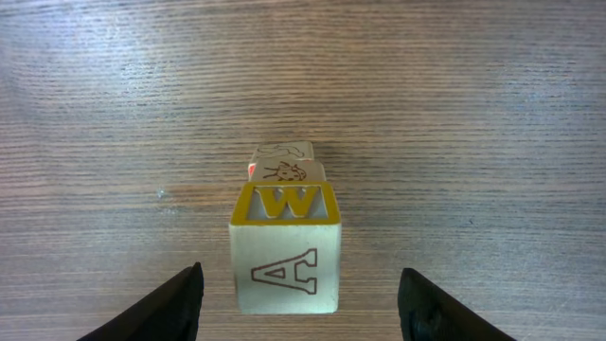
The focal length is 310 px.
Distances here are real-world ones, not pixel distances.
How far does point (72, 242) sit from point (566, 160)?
293mm

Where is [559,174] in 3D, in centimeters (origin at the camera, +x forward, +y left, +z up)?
(17.1, -14.6, -0.3)

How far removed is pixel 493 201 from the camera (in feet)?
0.581

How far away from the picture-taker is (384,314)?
8.15 inches

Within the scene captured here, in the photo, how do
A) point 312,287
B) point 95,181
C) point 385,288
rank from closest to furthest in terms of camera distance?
point 312,287 → point 95,181 → point 385,288

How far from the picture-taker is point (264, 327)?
0.211 metres

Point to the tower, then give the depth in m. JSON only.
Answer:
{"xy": [283, 251], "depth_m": 0.084}

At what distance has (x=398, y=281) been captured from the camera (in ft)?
0.647

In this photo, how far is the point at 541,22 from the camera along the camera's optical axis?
0.144 m

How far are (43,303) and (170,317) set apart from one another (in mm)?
200

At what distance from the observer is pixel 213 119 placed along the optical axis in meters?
0.161

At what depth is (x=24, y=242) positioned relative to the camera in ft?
0.615

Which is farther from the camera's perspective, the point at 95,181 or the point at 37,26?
the point at 95,181

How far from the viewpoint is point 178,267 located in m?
0.194

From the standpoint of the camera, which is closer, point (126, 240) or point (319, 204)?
point (319, 204)

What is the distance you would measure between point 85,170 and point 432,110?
19.2 cm

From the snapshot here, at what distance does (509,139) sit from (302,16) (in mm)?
127

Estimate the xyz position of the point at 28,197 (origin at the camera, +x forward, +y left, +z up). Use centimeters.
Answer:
(17.7, 15.8, -1.6)
